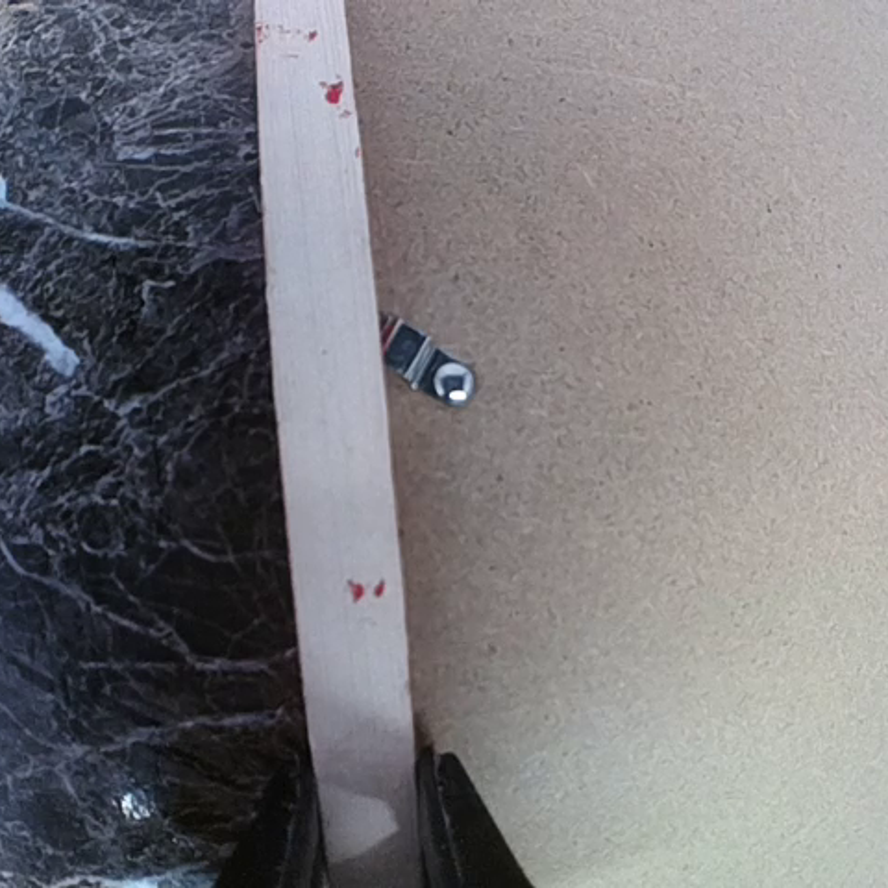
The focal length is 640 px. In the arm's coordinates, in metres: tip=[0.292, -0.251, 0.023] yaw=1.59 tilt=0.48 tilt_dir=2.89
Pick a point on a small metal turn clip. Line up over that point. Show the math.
Small metal turn clip: at (415, 359)
Spot straight below the gripper: (367, 774)
Offset right in the image ≈ 0.010 m
Offset up in the image ≈ 0.069 m
Image right, in the arm's axes = (cos(yaw), sin(yaw)) = (cos(1.59), sin(1.59)) = (-0.019, 1.000)
Image up, in the arm's axes = (-sin(yaw), cos(yaw)) = (-1.000, -0.019)
Move = offset right * image right + offset up * image up = 0.010 * (-0.019, 1.000) + 0.069 * (-1.000, -0.019) = (-0.069, 0.009) m
Target = tip + move = (0.292, -0.251) + (-0.069, 0.009) = (0.223, -0.242) m
Distance to move = sqrt((-0.069)^2 + 0.009^2) = 0.070 m
Lined up before moving (within 0.02 m)? 0.070 >= 0.02, so no
